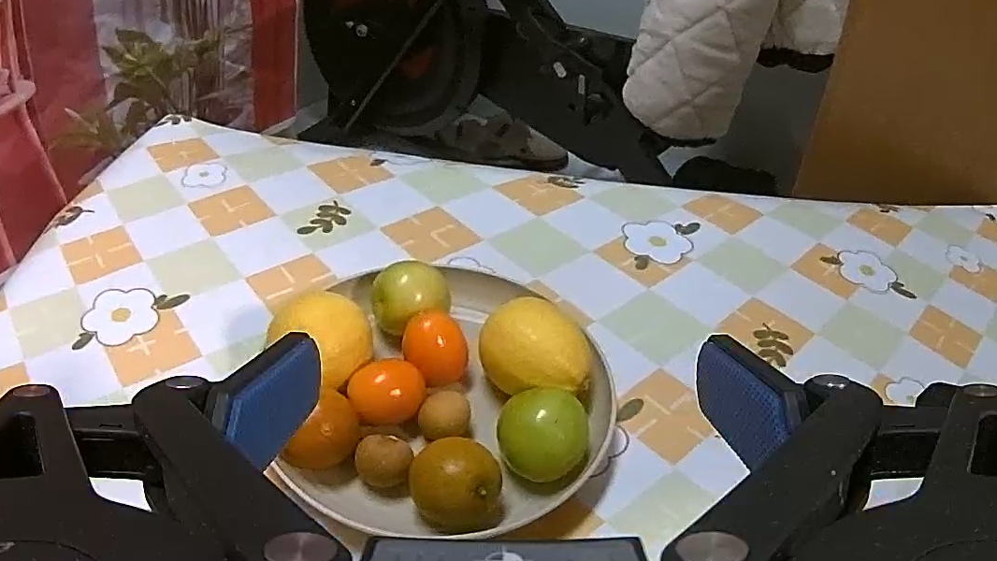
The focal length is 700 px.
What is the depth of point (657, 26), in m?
0.90
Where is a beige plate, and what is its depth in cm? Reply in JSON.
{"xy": [602, 376], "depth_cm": 37.2}
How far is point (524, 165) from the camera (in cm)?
151.0
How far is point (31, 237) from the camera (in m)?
0.83
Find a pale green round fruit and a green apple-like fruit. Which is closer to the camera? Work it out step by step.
Pale green round fruit: at (411, 285), depth ≈ 39.4 cm
Green apple-like fruit: at (544, 434), depth ≈ 31.6 cm
Comparison: 31.6 < 39.4
Answer: green apple-like fruit
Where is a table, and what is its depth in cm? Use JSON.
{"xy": [709, 266], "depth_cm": 50.5}
